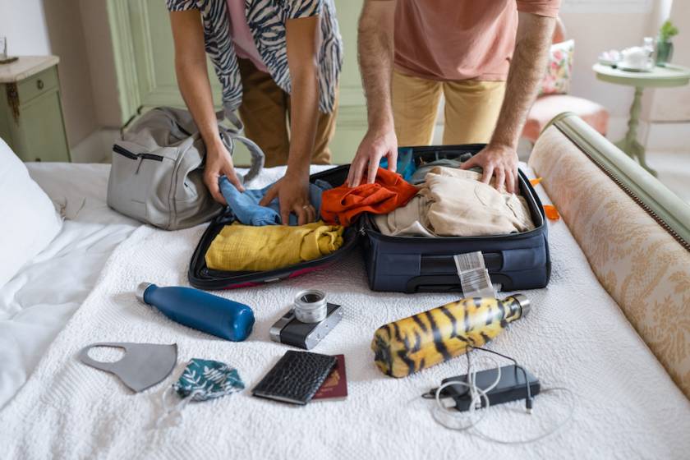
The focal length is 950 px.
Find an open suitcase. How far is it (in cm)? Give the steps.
Position in the image: (405, 252)
Opposite edges: (190, 262), (545, 242)
Size in pixels = √((545 − 190)² + (262 − 242)²) = 356 px
Real size ≈ 68.7 cm
Depth = focal length × real size / size in pixels = 950 × 68.7 / 356 = 183.3 cm
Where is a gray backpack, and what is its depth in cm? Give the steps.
Position in the image: (168, 169)
Opposite edges: (108, 195), (246, 138)
Size in pixels = √((246 − 108)² + (195 − 138)²) = 149 px
Real size ≈ 34.0 cm
Depth = focal length × real size / size in pixels = 950 × 34.0 / 149 = 216.8 cm
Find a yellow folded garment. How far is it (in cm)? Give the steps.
Position in the image: (270, 246)
Opposite edges: (206, 254), (341, 237)
Size in pixels = √((341 − 206)² + (254 − 237)²) = 136 px
Real size ≈ 27.3 cm
Depth = focal length × real size / size in pixels = 950 × 27.3 / 136 = 190.7 cm
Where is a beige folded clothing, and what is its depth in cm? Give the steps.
Position in the image: (457, 208)
Opposite edges: (374, 218), (527, 208)
Size in pixels = √((527 − 374)² + (218 − 208)²) = 153 px
Real size ≈ 30.4 cm
Depth = focal length × real size / size in pixels = 950 × 30.4 / 153 = 188.8 cm
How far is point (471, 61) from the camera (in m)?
2.461
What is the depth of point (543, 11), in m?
2.162
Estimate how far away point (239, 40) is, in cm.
241.4
